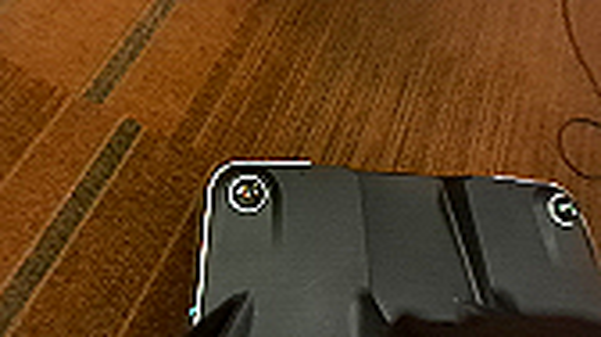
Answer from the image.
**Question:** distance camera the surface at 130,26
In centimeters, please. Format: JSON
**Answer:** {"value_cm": 78.5}

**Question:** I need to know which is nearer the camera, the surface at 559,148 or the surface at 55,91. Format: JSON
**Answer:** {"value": "surface at 55,91"}

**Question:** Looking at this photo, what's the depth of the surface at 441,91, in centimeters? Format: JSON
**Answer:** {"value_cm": 96.7}

